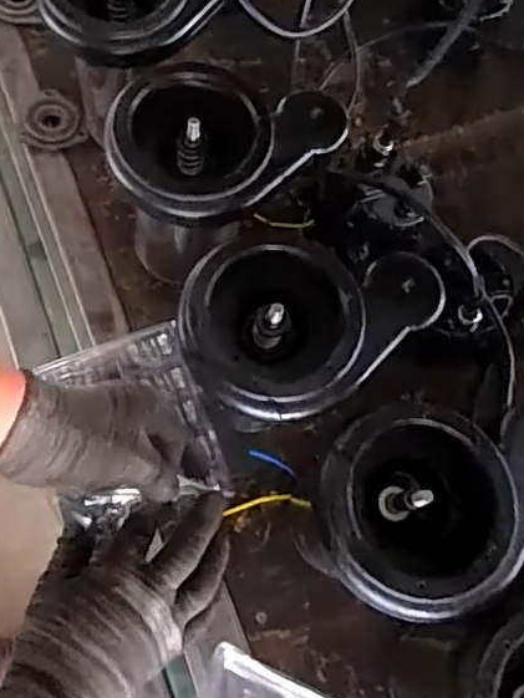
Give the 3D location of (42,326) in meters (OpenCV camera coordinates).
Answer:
(-0.190, -0.021, 0.609)

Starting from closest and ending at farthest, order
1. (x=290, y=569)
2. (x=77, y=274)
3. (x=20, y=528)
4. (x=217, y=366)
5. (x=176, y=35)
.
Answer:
(x=217, y=366) → (x=176, y=35) → (x=290, y=569) → (x=77, y=274) → (x=20, y=528)

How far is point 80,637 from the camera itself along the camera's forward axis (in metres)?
0.47

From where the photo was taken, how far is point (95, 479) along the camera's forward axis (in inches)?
17.85

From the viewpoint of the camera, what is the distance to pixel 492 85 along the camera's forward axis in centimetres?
76.3

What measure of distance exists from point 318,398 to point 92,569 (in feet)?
0.67

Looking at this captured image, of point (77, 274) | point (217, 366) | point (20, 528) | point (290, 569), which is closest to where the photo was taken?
point (217, 366)

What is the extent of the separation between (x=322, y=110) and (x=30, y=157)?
31.7 centimetres

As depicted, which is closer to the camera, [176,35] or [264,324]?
[264,324]

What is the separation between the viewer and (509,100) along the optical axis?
763 millimetres

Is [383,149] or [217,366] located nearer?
[217,366]

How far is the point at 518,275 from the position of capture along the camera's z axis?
64.1 cm

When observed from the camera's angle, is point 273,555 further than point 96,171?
No

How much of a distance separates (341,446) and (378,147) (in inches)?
11.77

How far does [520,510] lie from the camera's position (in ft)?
1.42

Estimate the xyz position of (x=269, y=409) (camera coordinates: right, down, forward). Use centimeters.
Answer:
(0.4, 3.5, 43.6)

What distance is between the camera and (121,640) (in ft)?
1.58

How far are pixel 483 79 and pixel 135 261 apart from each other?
0.43m

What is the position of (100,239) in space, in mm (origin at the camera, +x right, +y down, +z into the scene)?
(-150, -103, 647)

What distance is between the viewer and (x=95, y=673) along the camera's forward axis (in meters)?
0.48

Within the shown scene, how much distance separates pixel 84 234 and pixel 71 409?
0.26 m

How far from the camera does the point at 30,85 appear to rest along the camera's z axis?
71.0cm

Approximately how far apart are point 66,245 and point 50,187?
0.235 ft
